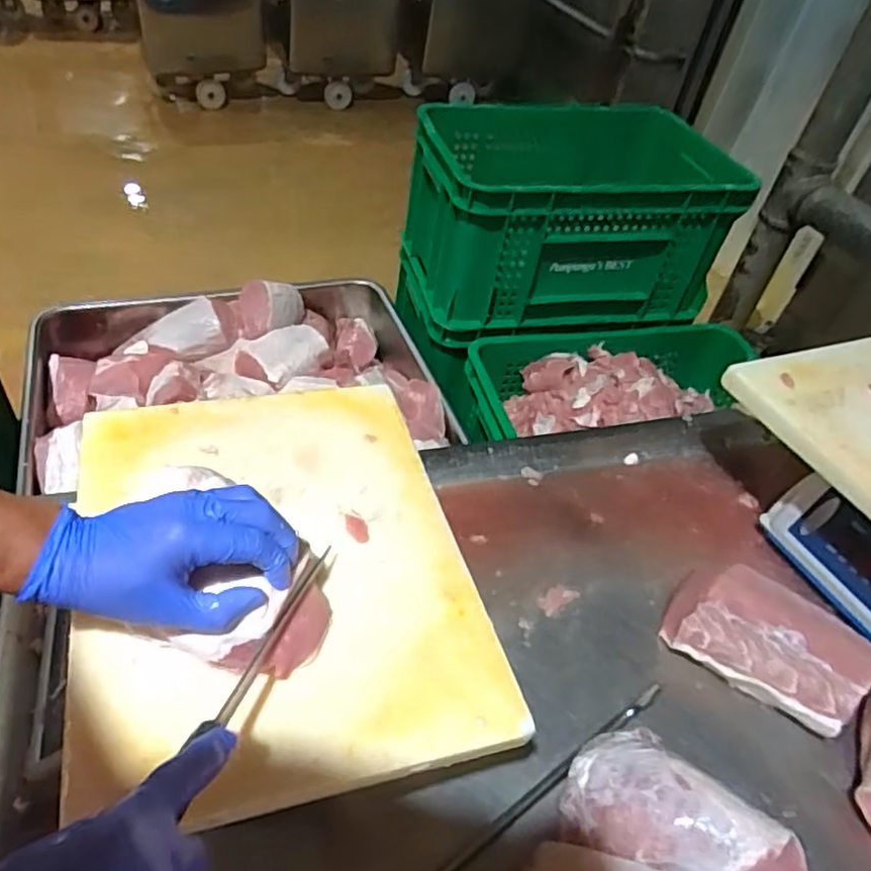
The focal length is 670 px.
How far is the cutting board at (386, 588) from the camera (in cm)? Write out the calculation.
Opposite edges: (63, 719), (533, 719)
Actual span ~ 38.5 cm
Apparent span = 533 - 63 = 470 px
Distance = focal length * actual span / apparent span = 670 * 38.5 / 470 = 54.9 cm
